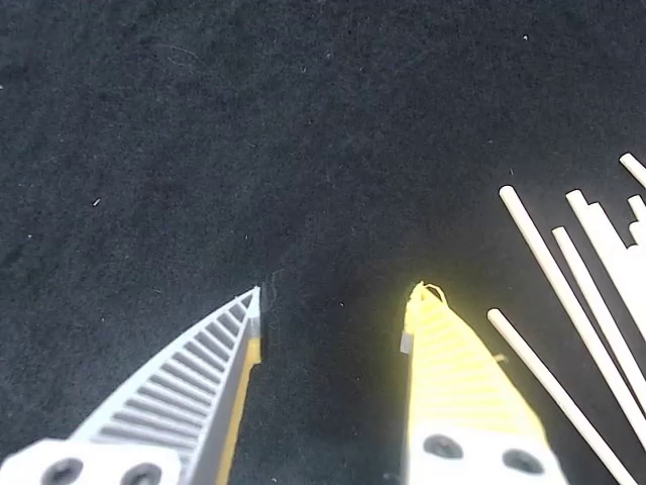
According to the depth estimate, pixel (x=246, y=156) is 178 mm from the camera.
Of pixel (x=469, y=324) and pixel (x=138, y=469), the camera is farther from pixel (x=469, y=324).
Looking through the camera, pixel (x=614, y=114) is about 198 mm away.
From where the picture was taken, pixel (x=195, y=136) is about 176 mm away.
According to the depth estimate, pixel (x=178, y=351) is 97 mm from the camera.
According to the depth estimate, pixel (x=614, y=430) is 187 mm from the camera.
